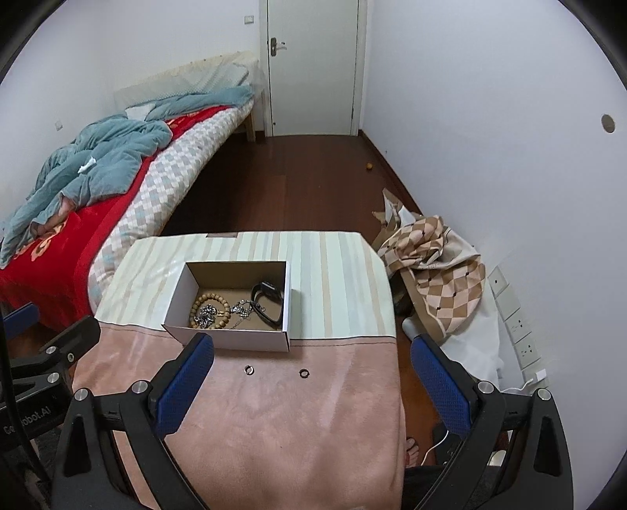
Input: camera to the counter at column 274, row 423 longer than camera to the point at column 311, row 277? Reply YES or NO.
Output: NO
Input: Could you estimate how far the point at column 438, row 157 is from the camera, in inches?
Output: 36.6 in from the camera.
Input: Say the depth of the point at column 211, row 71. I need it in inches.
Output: The depth is 56.4 in.
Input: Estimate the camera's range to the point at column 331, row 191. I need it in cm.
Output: Roughly 142.0 cm from the viewpoint.
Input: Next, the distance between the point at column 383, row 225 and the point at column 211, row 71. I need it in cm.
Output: Estimated: 196.3 cm.
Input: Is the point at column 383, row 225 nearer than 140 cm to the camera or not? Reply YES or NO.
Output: YES
